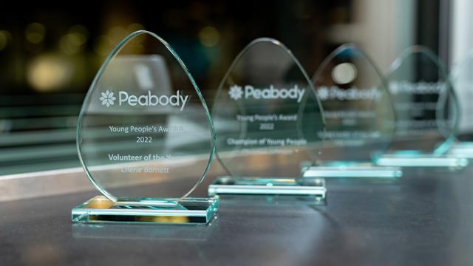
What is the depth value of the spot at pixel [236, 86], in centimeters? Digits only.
83.0
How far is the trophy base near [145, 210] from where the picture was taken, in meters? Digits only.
0.708
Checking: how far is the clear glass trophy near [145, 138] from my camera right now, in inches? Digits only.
28.8
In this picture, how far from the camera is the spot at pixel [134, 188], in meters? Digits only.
0.760
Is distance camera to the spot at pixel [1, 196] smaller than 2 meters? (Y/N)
Y
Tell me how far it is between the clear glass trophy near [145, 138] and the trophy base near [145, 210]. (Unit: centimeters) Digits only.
6.2
